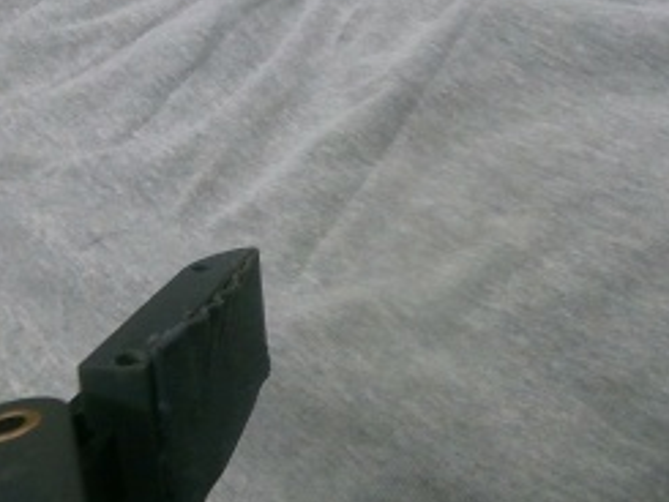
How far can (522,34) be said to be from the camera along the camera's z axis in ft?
0.60

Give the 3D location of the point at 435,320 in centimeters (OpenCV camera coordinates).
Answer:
(2.5, 1.7, 14.3)

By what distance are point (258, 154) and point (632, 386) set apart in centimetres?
12.4

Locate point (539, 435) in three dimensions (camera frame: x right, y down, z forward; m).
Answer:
(0.044, 0.040, 0.124)

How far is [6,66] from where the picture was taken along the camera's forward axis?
23.4 cm

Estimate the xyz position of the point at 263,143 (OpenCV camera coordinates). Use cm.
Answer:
(-2.1, -3.3, 18.8)

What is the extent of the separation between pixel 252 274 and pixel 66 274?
0.10 meters

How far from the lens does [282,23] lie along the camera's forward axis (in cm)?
21.5

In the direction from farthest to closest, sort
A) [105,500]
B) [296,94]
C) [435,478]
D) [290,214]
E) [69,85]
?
[69,85]
[296,94]
[290,214]
[435,478]
[105,500]

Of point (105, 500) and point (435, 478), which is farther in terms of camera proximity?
point (435, 478)

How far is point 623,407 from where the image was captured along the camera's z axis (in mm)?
122

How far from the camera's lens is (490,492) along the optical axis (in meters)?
0.12

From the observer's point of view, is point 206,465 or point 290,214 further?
point 290,214

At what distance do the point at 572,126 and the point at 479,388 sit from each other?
82 millimetres

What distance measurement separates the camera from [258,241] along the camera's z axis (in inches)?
6.64

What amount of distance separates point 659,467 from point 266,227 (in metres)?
0.11

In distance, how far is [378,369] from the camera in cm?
14.0

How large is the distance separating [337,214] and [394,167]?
22mm

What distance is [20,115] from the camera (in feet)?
0.71

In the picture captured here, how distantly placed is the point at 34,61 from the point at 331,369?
17.2 centimetres

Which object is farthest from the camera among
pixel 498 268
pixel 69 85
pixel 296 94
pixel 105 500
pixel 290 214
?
pixel 69 85

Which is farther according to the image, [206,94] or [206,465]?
[206,94]

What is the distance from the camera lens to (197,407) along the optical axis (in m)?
0.08
